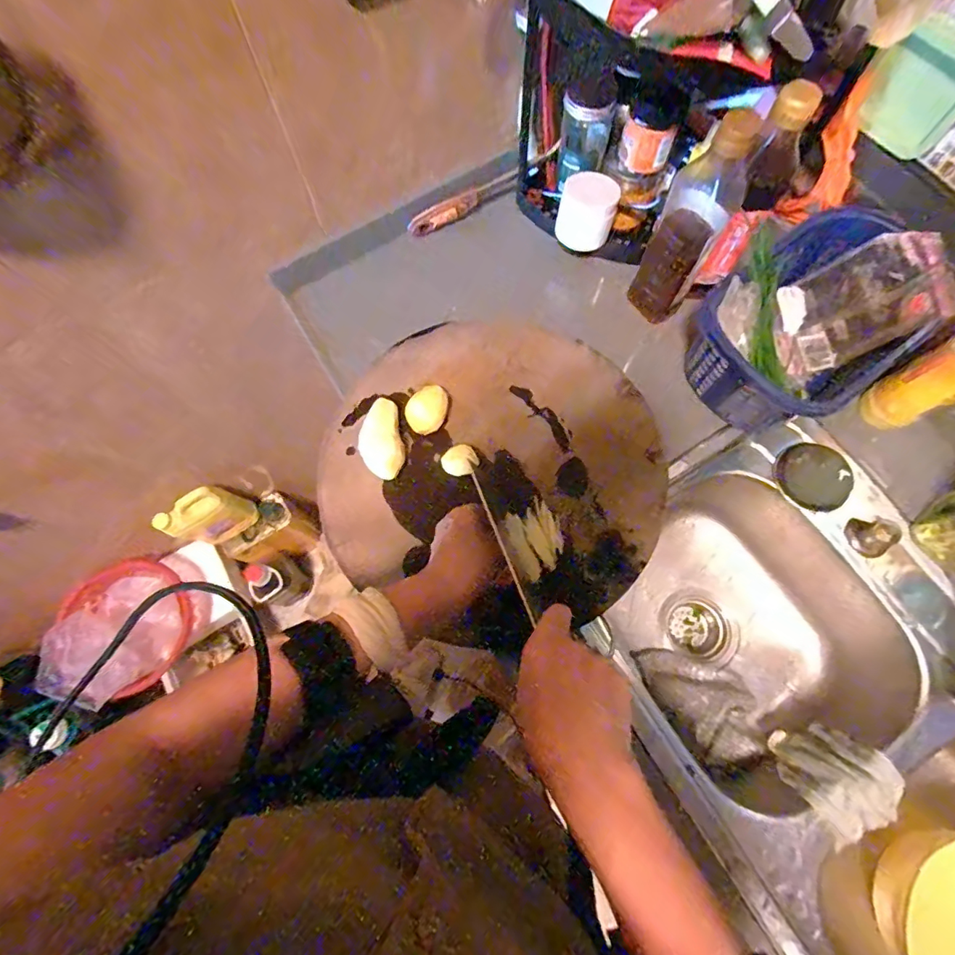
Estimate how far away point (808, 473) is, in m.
0.555
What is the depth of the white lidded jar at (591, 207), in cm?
60.1
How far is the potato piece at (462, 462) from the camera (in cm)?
51.1
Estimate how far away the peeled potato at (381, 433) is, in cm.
51.8
